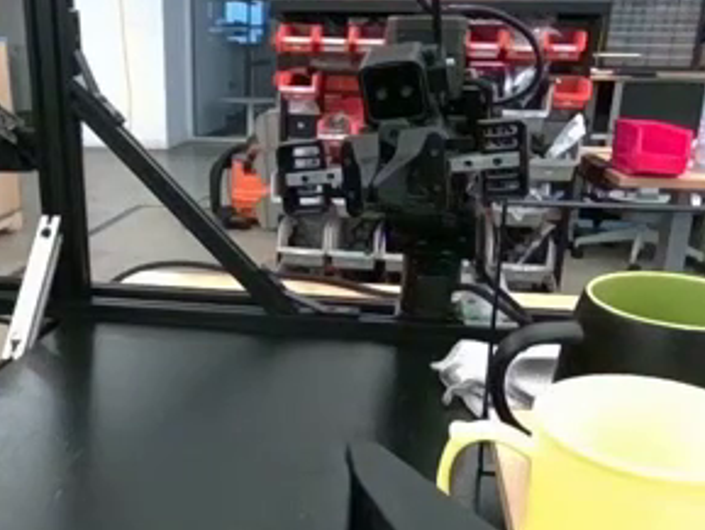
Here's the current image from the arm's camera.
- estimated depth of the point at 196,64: 4.49 m
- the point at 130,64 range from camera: 4.40 m
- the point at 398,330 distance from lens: 0.72 m
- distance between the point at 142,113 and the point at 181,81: 0.28 m
